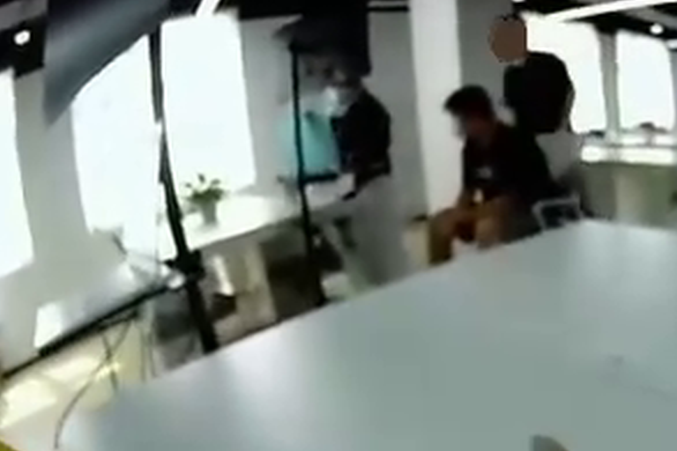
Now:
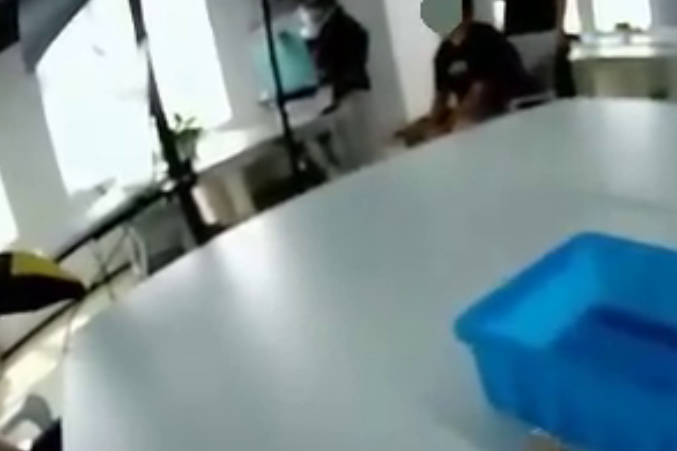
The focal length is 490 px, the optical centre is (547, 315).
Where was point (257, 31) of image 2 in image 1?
[285, 105]
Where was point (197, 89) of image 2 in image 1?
[223, 148]
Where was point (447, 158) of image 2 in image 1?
[459, 286]
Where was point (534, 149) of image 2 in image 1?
[550, 292]
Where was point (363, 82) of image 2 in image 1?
[386, 167]
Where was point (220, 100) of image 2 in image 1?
[246, 161]
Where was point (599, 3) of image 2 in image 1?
[625, 99]
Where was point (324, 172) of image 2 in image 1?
[339, 256]
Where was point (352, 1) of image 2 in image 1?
[378, 85]
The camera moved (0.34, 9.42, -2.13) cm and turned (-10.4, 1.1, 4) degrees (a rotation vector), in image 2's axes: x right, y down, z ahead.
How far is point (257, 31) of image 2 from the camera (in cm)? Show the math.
Same point in image 1: (285, 105)
Lens distortion: too large to triangulate
Depth ≈ 148.7 cm
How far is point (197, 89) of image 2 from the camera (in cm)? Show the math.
Same point in image 1: (223, 148)
Lens distortion: too large to triangulate
Depth ≈ 288.7 cm
